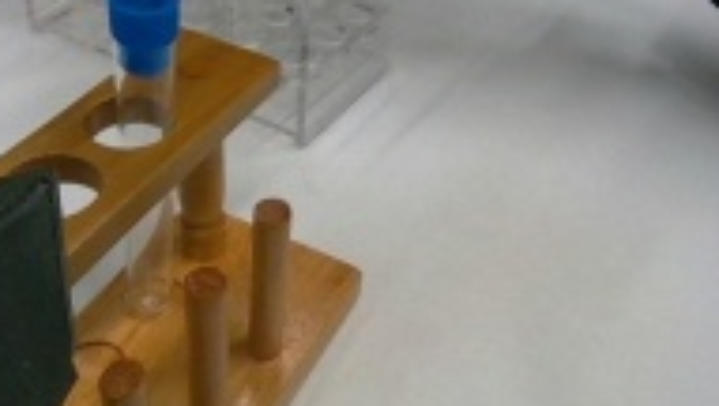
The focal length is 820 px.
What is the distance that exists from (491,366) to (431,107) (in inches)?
5.65

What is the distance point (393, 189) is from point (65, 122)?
0.495 feet

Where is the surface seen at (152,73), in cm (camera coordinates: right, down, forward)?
(-4.8, -3.0, 19.0)

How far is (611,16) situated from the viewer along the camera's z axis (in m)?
0.45

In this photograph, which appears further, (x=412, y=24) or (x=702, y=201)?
(x=412, y=24)

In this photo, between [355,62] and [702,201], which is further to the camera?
[355,62]

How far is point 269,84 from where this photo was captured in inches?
9.16

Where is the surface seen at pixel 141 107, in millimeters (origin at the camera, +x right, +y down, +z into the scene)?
(-52, -23, 196)

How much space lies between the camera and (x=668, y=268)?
30.8 centimetres

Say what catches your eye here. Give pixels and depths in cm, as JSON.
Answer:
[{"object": "wooden rack", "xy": [208, 343], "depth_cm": 19.4}]

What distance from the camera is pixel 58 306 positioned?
0.08m

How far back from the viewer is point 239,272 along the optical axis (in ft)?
0.88

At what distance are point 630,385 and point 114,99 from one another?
18.3 cm

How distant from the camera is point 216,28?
33.6 centimetres

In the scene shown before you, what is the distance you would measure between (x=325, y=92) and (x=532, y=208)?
10.7 centimetres

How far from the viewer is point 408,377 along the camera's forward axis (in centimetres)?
26.1

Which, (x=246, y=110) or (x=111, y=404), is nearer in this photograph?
(x=111, y=404)

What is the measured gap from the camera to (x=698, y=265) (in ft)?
1.02
